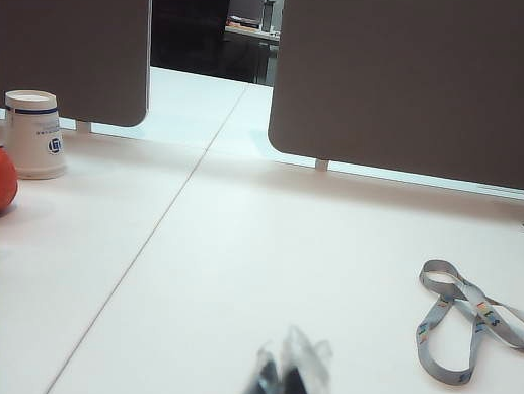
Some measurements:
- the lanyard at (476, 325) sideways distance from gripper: right by 15.5 cm
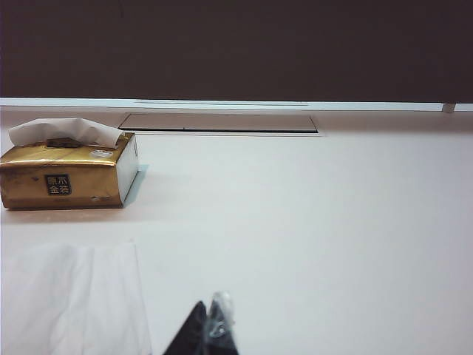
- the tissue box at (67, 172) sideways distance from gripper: left by 19.1 cm
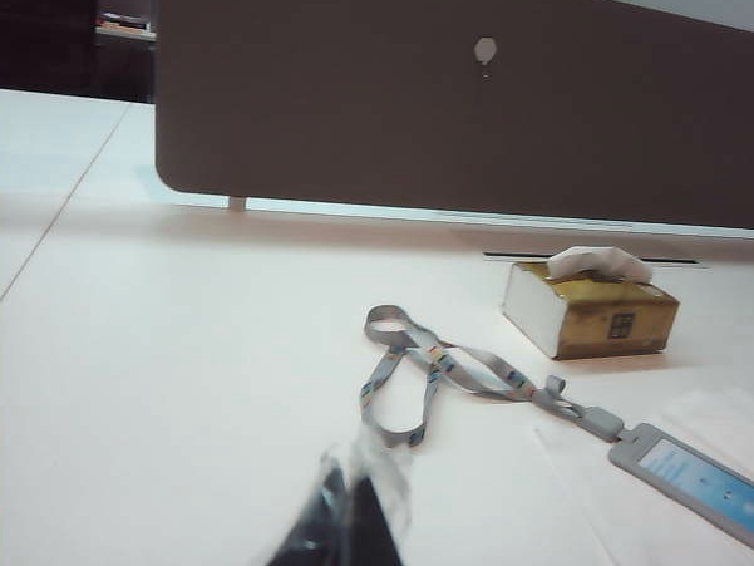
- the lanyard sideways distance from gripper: right by 2.9 cm
